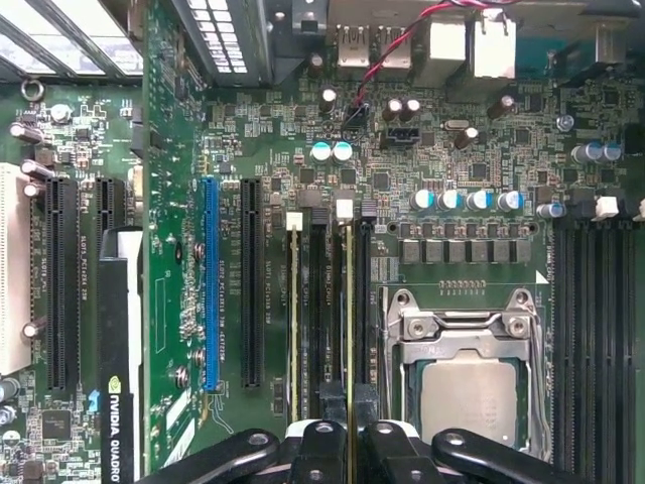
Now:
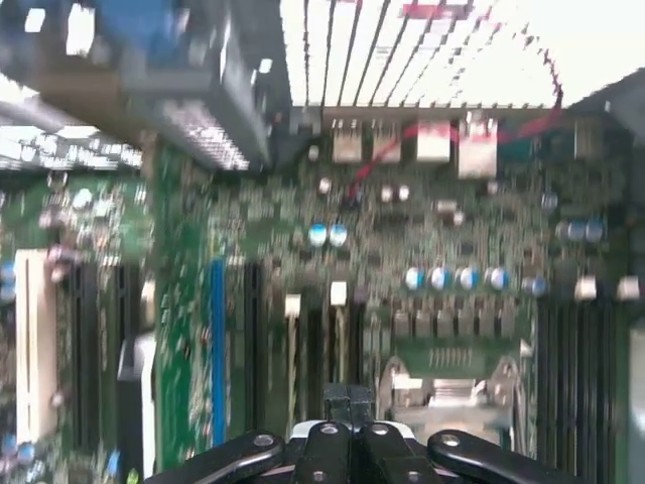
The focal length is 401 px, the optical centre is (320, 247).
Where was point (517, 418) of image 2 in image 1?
[533, 352]
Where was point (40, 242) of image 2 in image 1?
[13, 157]
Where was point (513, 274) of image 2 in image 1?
[527, 199]
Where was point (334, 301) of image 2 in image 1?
[340, 216]
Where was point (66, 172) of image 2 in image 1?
[42, 83]
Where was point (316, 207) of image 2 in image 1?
[319, 124]
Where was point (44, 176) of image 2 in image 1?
[19, 85]
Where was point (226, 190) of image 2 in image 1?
[221, 105]
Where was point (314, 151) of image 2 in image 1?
[318, 59]
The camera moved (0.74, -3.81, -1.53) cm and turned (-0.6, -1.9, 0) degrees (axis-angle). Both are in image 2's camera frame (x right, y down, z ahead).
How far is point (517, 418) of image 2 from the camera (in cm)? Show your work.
In image 1: (533, 352)
Lens distortion: small
Corrected for the turn = (533, 352) rotated by (0.6, 1.9, 0) degrees = (550, 349)
Parallax in y = 349 - 418 = -69 px
Pixels from centre = 349 - 247 = 102 px
Depth = (focal length · move down - pixels from centre · move ahead) / parallax = (401 · (-3.81) - 102 · (-1.53)) / (-69) = (-1527.81 - (-156.06)) / (-69) = -1371.75 / (-69) = 19.9 cm
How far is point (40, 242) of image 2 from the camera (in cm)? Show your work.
In image 1: (13, 157)
Lens distortion: small
Corrected for the turn = (13, 157) rotated by (0.6, 1.9, 0) degrees = (33, 155)
Parallax in y = 155 - 242 = -87 px
Pixels from centre = 155 - 247 = -92 px
Depth = (focal length · move down - pixels from centre · move ahead) / parallax = (401 · (-3.81) - (-92) · (-1.53)) / (-87) = (-1527.81 - 140.76) / (-87) = -1668.57 / (-87) = 19.2 cm
